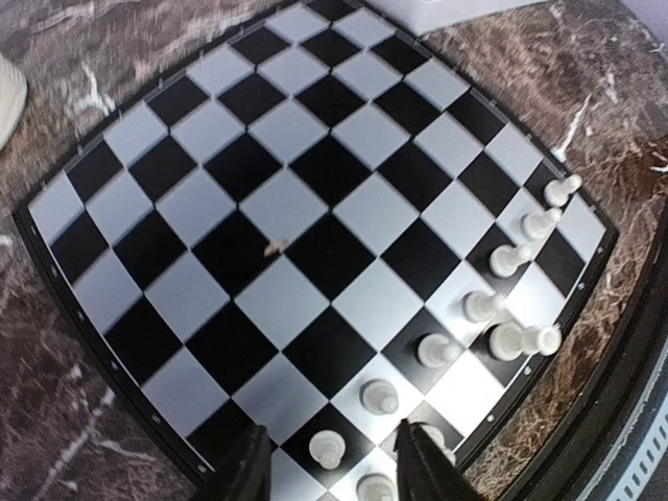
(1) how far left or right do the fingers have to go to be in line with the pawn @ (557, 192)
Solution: Estimate: 13.4 centimeters right.
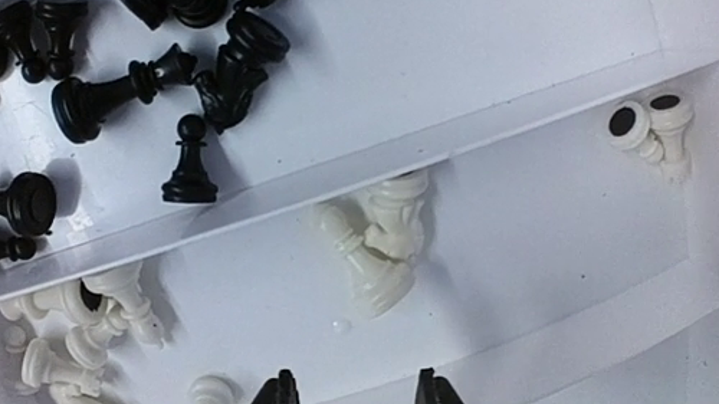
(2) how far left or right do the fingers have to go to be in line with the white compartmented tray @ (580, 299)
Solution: Estimate: 7.8 centimeters right.
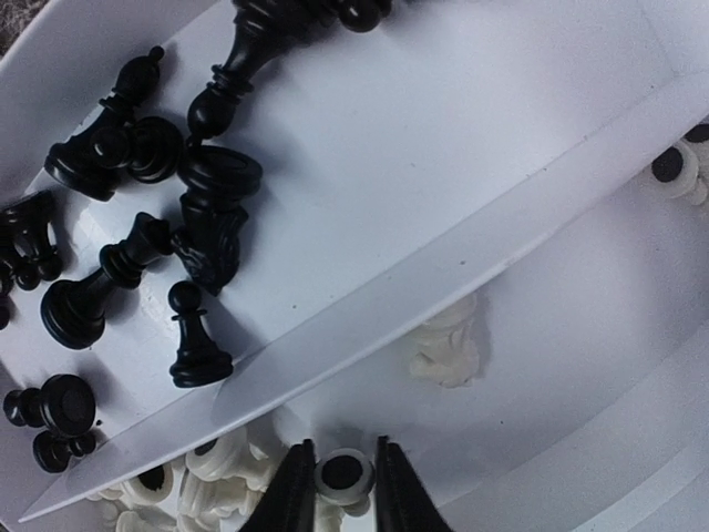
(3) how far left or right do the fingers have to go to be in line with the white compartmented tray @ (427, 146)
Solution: Estimate: 1.8 centimeters right.
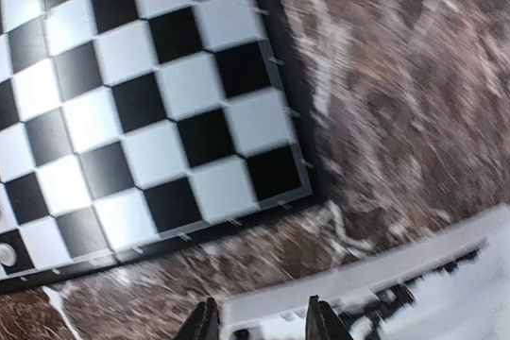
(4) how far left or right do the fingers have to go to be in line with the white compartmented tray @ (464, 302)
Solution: Estimate: 18.2 centimeters right.
